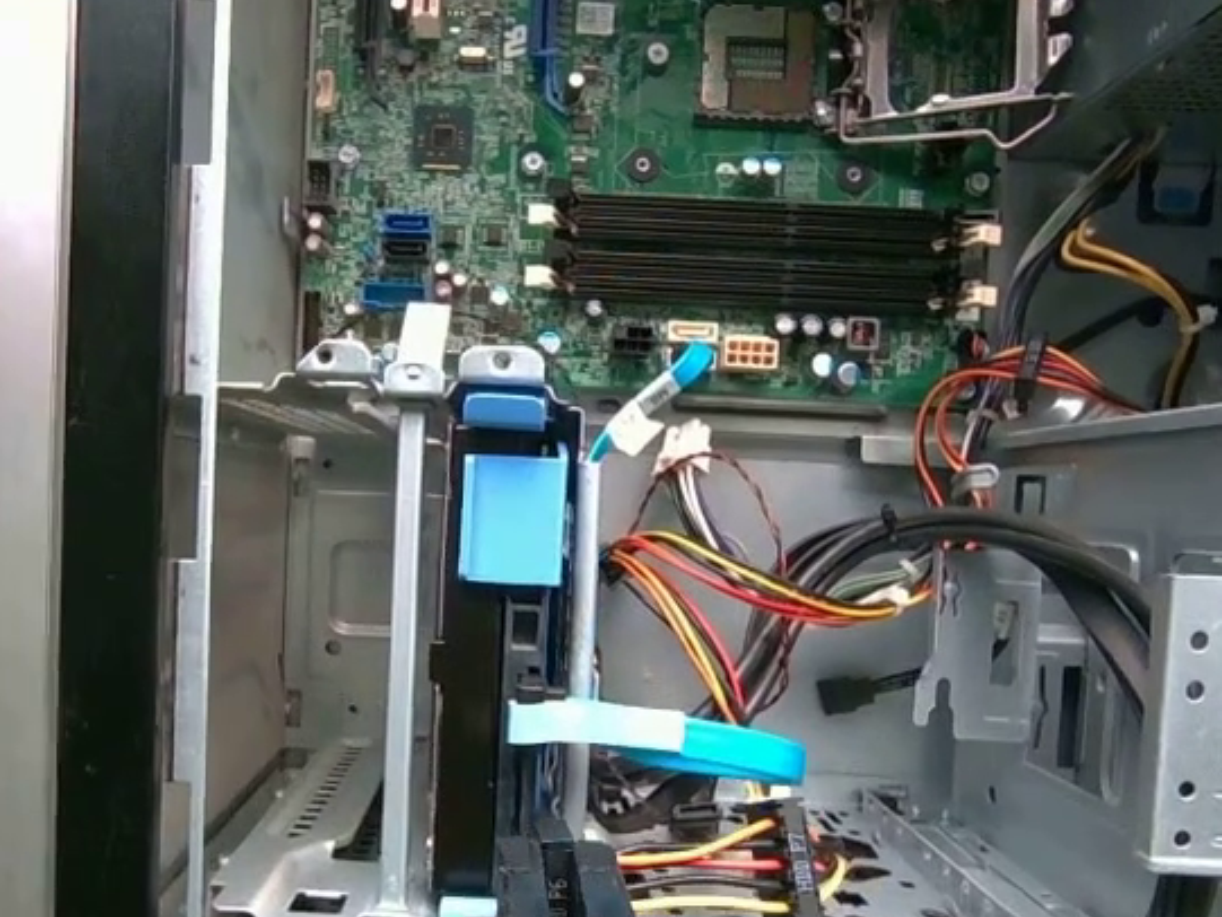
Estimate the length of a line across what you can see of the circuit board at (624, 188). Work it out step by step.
Actual size ≈ 24.3 cm
Opposite edges: (310, 179), (988, 199)
Size in pixels = √((988 − 310)² + (199 − 179)²) = 678 px
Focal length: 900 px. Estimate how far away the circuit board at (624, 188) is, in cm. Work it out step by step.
Depth = focal length × actual size ÷ size in pixels = 900 × 24.3 ÷ 678 = 32.3 cm
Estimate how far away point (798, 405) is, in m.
0.329
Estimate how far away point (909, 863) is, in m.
0.285
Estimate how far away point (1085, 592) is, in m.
0.238
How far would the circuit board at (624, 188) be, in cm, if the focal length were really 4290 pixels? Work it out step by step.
Depth = focal length × actual size ÷ size in pixels = 4290 × 24.3 ÷ 678 = 153.8 cm
